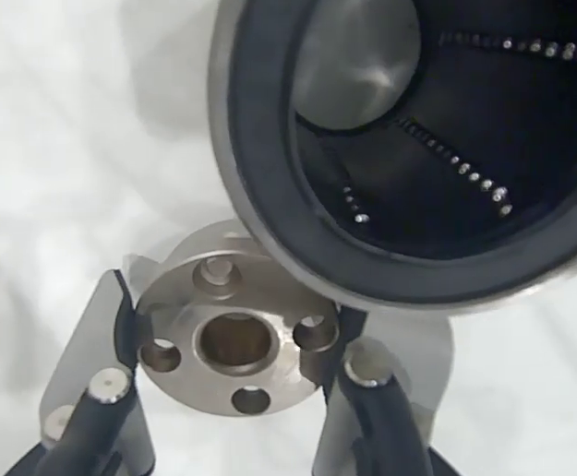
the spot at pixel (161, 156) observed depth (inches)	4.6
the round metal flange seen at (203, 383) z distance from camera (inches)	4.4
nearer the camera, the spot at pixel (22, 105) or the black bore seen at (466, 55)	black bore seen at (466, 55)
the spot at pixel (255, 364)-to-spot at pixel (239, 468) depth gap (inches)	2.3
